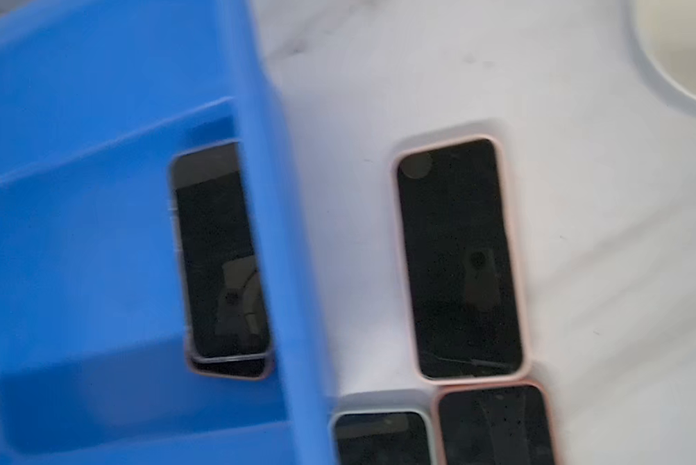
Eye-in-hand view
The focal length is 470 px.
**Question:** Am I right that the phone located at 448,178 is wider than 15 centimetres? Answer yes or no.
**Answer:** no

